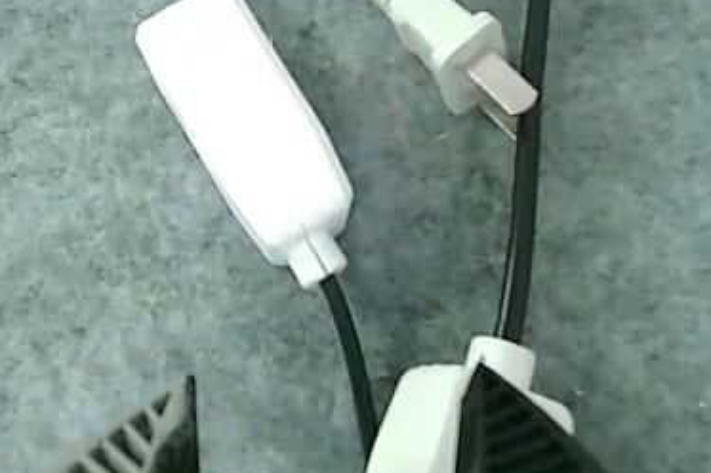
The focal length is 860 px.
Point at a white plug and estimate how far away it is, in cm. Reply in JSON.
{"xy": [239, 105], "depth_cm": 15.5}
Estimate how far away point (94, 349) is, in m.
0.174
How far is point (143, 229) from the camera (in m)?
0.180
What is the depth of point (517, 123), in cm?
17.1
